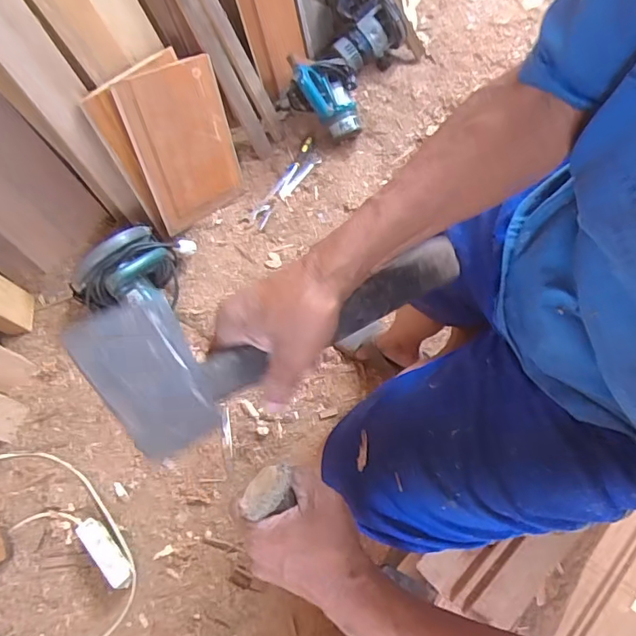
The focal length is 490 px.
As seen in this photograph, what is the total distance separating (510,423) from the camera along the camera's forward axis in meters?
0.440

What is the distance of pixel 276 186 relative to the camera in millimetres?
1401

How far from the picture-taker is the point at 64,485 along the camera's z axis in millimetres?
1160

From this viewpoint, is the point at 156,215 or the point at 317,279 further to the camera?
the point at 156,215

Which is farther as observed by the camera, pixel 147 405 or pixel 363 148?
pixel 363 148

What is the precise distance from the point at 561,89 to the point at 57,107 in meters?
1.040

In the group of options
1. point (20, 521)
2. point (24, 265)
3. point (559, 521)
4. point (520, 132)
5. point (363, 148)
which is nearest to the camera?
point (520, 132)

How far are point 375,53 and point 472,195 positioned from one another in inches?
53.87

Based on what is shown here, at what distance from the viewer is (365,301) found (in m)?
0.432

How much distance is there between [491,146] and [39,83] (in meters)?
0.987

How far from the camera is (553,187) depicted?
435mm

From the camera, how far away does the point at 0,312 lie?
1190 millimetres

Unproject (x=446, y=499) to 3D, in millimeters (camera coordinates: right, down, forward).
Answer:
(121, 170, 460)

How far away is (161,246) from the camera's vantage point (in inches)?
47.70

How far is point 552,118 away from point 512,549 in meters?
0.410

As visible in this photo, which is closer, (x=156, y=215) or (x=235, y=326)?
(x=235, y=326)

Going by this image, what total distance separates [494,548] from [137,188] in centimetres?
108.2

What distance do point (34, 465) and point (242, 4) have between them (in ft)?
4.035

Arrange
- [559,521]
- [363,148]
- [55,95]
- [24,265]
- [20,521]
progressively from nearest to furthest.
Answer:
[559,521] → [55,95] → [20,521] → [24,265] → [363,148]

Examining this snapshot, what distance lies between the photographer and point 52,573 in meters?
1.131

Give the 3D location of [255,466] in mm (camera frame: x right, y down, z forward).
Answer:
(-148, 357, 1199)

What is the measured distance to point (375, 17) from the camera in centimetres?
145.3

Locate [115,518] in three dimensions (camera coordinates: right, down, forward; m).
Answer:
(-0.455, 0.452, 1.150)
